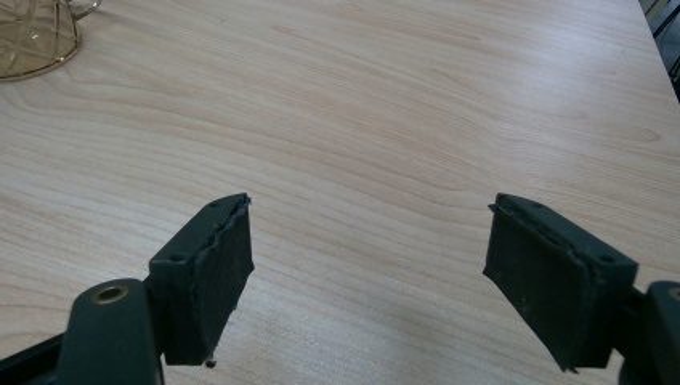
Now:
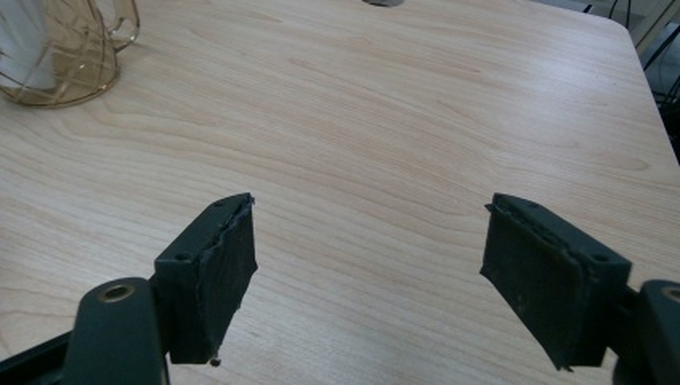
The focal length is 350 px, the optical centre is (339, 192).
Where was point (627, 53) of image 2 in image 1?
[636, 20]
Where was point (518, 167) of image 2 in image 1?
[520, 139]
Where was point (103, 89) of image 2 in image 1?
[62, 60]
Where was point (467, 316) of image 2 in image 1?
[465, 300]
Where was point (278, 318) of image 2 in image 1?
[254, 304]
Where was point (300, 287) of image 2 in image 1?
[280, 270]
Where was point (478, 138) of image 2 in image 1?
[477, 109]
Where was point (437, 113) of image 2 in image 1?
[432, 82]
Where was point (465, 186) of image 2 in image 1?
[463, 159]
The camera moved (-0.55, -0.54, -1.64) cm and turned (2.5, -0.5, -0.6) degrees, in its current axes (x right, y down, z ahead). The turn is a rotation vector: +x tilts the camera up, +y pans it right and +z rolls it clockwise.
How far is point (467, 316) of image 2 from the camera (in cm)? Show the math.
In image 1: (465, 300)
Lens distortion: small
Corrected for the turn = (465, 300) rotated by (-2.5, 0.5, 0.6) degrees = (469, 319)
Disparity in y = 319 - 316 = 3 px, too small to triangulate
Estimated depth ≈ 15.1 cm
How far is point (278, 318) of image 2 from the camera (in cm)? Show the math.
In image 1: (254, 304)
Lens distortion: small
Corrected for the turn = (254, 304) rotated by (-2.5, 0.5, 0.6) degrees = (255, 320)
Disparity in x = 255 - 278 = -23 px
Pixels from centre = 255 - 339 = -84 px
Depth = (focal length * move right - pixels from centre * move ahead) / disparity = (350 * (-0.55) - (-84) * (-1.64)) / (-23) = (-192.5 - 137.76) / (-23) = -330.26 / (-23) = 14.4 cm
